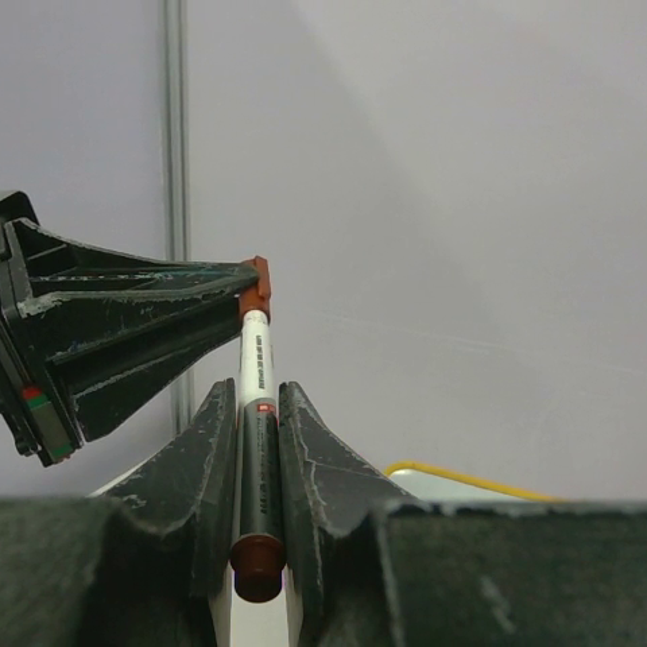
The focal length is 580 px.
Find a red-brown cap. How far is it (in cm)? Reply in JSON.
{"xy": [258, 551], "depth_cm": 10.1}
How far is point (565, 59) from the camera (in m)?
0.62
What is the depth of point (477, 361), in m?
0.75
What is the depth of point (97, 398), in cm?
20.3
